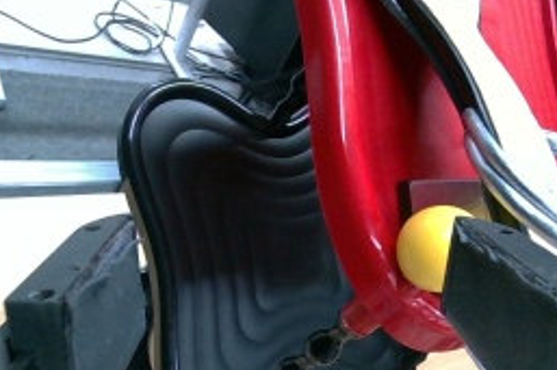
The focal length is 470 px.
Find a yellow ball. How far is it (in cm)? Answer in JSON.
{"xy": [421, 247], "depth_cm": 16.7}
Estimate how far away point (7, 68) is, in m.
1.51
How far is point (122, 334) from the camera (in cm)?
9.6
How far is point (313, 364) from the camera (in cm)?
22.8
